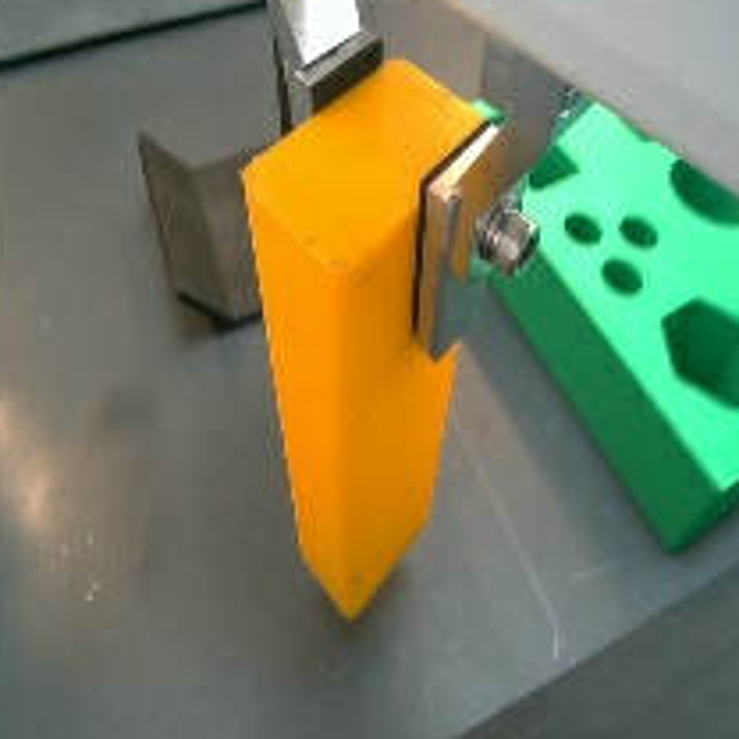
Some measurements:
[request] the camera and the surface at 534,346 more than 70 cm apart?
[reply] Nope.
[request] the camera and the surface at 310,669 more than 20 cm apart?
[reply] Yep.
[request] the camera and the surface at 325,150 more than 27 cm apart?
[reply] Nope.
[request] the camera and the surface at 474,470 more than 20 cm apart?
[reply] Yep.
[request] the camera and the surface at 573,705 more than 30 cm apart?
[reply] Nope.
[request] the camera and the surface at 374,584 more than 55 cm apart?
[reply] Nope.
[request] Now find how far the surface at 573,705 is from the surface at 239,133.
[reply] 37.0 cm.
